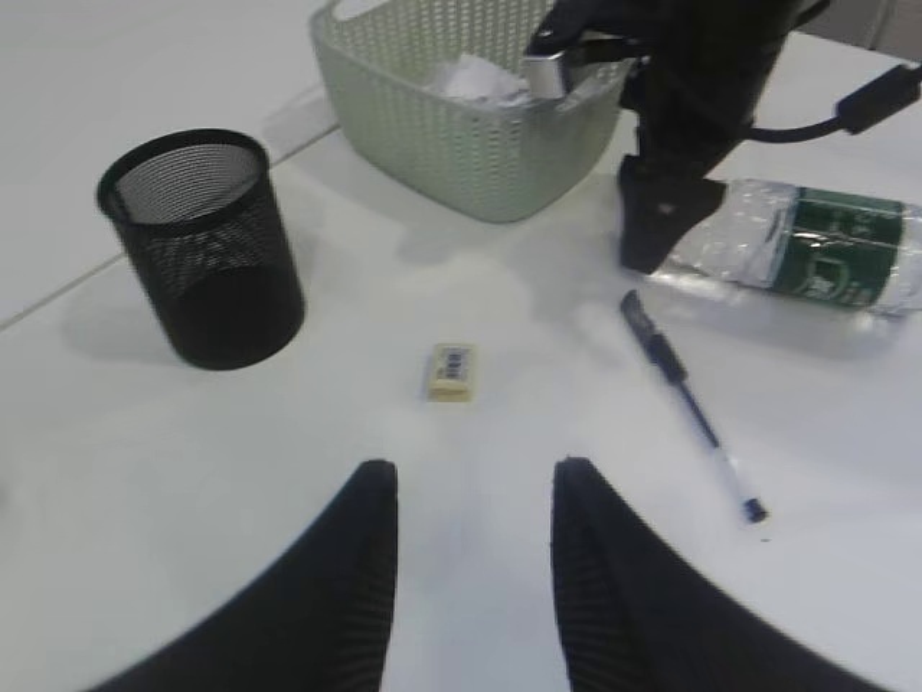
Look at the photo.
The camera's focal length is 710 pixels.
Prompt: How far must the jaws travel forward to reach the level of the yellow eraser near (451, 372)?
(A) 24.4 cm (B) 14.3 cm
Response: (A)

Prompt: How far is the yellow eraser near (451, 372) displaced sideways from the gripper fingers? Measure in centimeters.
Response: Left: 1.0 cm.

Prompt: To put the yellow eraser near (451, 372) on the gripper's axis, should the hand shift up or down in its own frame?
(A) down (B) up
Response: (A)

